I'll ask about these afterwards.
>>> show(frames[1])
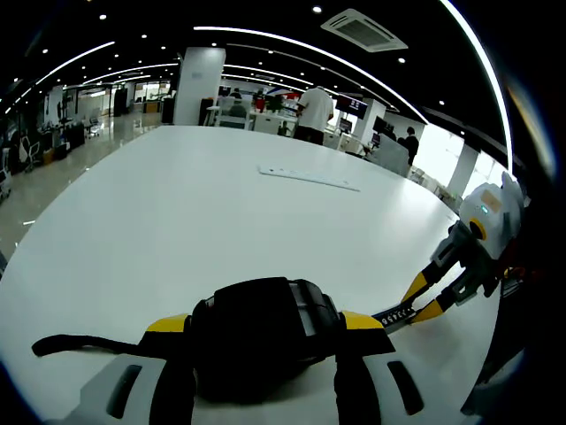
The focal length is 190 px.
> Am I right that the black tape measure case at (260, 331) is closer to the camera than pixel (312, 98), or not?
Yes.
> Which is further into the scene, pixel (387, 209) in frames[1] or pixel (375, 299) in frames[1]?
Pixel (387, 209) in frames[1].
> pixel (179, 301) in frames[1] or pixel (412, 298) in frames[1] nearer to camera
Pixel (179, 301) in frames[1].
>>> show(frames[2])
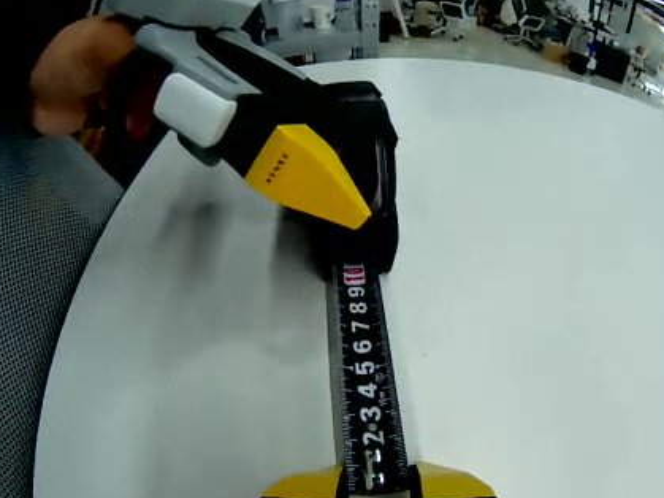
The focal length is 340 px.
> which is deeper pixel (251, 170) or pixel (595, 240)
Pixel (595, 240).
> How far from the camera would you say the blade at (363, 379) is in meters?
0.125m.
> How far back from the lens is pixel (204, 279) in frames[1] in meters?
0.169m.
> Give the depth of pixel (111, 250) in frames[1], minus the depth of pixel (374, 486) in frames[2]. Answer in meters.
0.059m.
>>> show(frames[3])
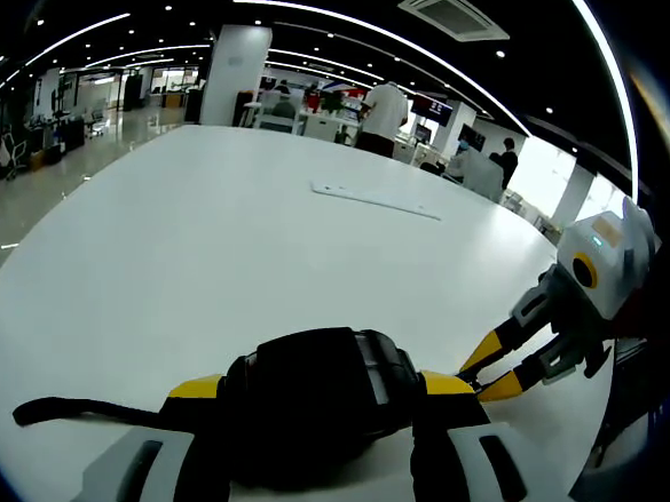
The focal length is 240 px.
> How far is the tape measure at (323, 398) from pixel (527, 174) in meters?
6.558m.
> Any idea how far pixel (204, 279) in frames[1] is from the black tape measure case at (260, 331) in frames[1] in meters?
0.121m.
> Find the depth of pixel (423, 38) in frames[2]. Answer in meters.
3.445m.
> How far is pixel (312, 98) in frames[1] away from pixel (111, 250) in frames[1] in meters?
2.928m.
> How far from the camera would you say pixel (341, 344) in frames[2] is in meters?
0.137m.
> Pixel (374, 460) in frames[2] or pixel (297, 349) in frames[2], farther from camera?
Pixel (297, 349) in frames[2].
